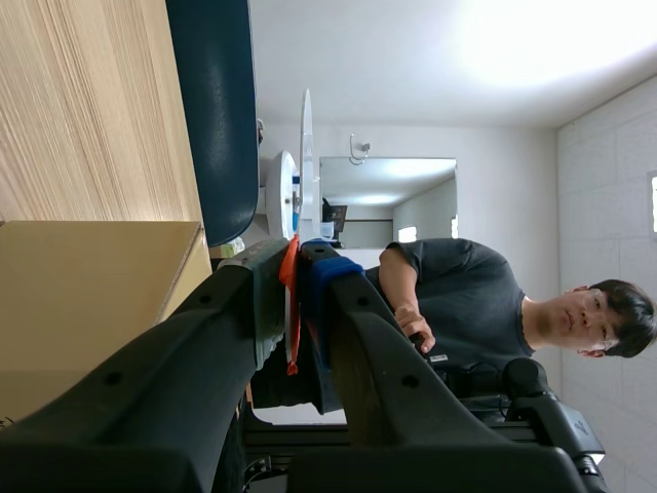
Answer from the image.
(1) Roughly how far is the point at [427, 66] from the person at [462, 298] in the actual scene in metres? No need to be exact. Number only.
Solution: 1.4
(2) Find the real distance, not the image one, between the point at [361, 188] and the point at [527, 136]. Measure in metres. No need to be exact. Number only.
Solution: 1.2
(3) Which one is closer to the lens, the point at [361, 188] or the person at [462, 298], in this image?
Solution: person at [462, 298]
